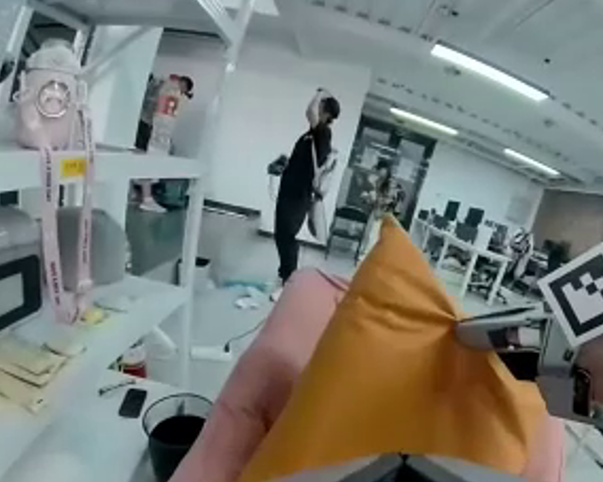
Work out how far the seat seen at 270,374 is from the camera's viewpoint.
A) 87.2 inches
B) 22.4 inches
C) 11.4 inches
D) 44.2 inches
B
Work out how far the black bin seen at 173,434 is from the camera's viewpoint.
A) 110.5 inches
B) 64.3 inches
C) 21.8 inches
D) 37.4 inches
D
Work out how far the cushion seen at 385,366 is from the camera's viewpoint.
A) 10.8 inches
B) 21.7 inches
A
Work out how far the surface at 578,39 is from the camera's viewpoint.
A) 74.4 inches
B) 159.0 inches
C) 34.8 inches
A
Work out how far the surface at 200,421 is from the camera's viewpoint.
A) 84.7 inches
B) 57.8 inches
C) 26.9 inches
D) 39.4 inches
D
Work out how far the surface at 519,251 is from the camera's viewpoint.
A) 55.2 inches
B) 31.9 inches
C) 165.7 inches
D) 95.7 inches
C
